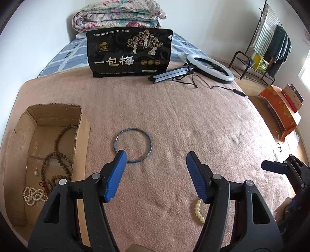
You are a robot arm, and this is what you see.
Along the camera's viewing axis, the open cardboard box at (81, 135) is 6 inches out.
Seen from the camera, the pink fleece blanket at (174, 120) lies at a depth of 10 inches.
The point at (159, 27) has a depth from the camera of 30 inches.
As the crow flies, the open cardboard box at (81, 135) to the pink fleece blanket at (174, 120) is 8 inches.
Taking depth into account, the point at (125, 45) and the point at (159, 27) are 31 inches apart.
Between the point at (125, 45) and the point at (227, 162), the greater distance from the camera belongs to the point at (125, 45).
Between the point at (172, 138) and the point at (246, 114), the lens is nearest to the point at (172, 138).
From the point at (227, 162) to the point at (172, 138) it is 5 inches.
